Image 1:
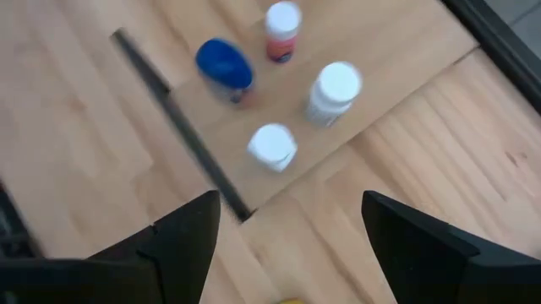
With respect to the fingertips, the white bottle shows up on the right side of the frame.
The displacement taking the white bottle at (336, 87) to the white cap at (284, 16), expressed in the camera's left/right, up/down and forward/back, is 5.1 cm to the left, 8.8 cm up and 3.1 cm forward.
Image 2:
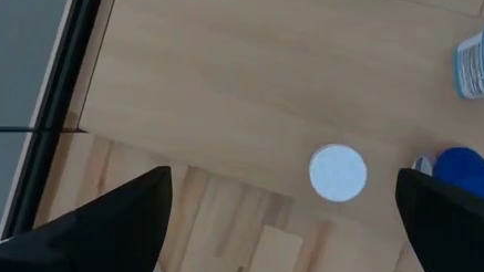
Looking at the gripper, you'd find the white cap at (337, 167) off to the right in this shot.
